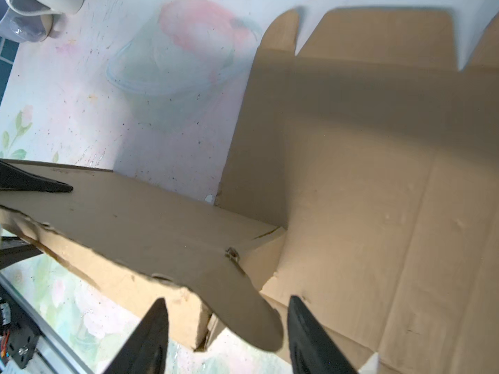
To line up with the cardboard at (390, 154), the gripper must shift right.
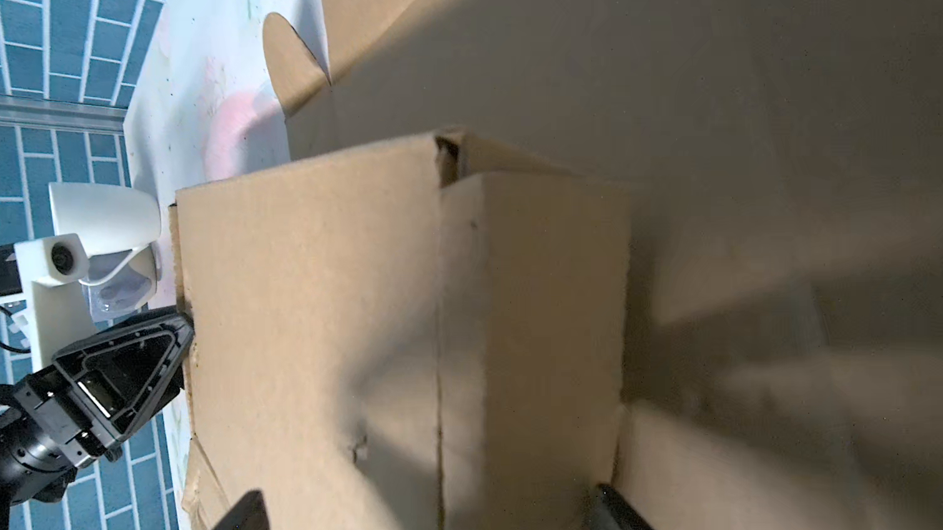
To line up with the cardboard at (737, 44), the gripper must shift right.
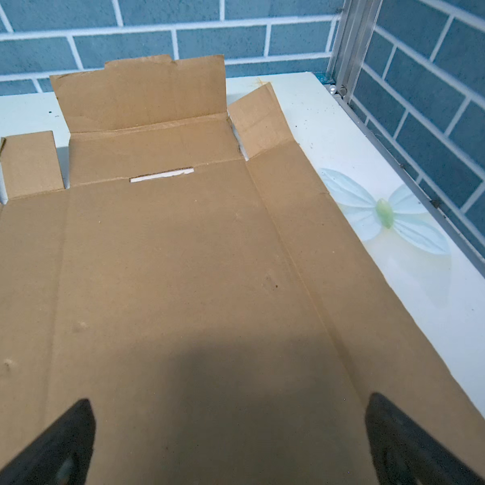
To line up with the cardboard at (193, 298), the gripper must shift left.
